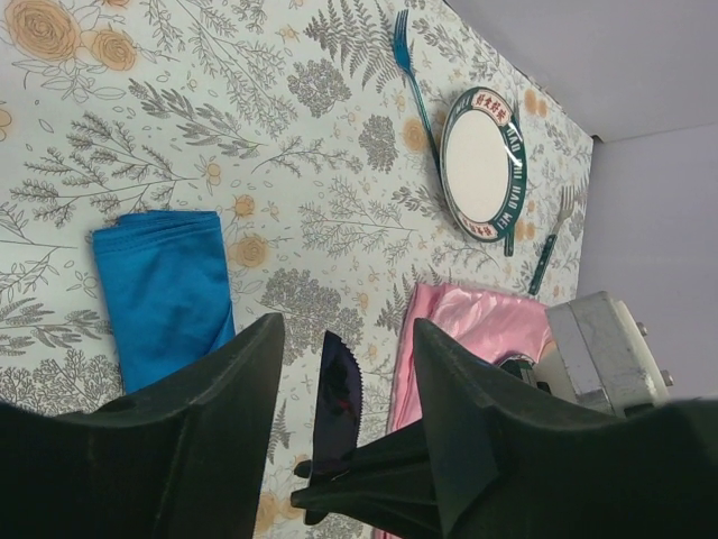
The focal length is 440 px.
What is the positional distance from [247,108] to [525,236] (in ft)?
1.614

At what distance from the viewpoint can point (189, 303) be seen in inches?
13.17

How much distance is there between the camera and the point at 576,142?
2.632ft

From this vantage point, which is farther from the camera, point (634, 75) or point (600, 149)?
point (600, 149)

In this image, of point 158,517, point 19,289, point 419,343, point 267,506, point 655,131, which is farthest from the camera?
point 655,131

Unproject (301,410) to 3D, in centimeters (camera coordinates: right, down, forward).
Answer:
(-4.7, 13.2, 42.5)

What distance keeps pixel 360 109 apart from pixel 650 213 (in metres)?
0.646

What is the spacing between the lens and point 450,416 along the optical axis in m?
0.091

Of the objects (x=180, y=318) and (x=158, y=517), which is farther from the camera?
(x=180, y=318)

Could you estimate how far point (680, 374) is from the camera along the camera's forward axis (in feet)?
2.391

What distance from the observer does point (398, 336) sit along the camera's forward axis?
0.511m

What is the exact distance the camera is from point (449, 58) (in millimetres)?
550

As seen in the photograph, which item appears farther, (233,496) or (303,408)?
(303,408)

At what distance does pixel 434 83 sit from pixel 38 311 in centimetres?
46.9

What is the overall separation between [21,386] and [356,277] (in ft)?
0.961

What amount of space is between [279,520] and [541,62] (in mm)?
694

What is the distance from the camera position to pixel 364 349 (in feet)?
1.560

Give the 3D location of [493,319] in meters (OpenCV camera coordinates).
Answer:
(0.194, 0.062, 0.599)

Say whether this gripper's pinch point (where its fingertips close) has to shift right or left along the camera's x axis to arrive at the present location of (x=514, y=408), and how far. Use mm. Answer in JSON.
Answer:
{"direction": "right", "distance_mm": 29}

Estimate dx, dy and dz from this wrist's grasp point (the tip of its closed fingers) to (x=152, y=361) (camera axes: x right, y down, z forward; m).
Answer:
(-0.143, 0.046, 0.169)

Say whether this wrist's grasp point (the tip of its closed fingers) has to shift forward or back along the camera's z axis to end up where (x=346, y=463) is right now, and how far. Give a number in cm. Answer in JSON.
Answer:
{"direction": "forward", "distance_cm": 6.2}

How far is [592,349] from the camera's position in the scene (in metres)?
0.149

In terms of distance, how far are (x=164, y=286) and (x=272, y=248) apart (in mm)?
105

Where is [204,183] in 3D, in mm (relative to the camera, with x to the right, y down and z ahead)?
(-117, -72, 353)

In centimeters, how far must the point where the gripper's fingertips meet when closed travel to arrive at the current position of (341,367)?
1.6

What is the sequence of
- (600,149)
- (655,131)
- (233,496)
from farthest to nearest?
(600,149) → (655,131) → (233,496)

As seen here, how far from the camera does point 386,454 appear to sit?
21.4 centimetres
